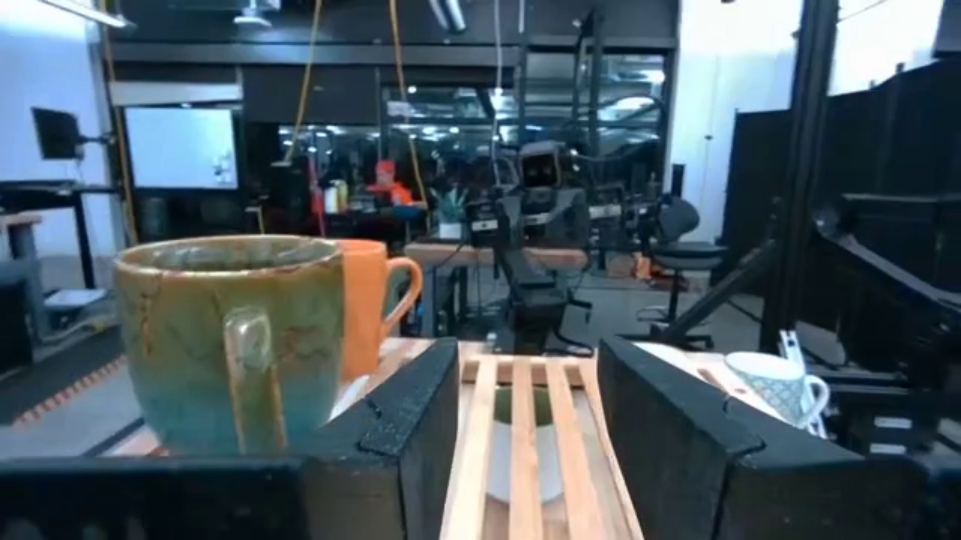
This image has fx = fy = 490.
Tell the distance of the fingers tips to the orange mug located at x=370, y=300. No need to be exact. 28 cm.
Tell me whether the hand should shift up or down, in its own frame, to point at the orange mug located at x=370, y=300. Down.
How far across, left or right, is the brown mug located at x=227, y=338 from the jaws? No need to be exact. 10 cm to the left.
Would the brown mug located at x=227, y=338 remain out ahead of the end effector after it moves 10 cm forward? Nope.
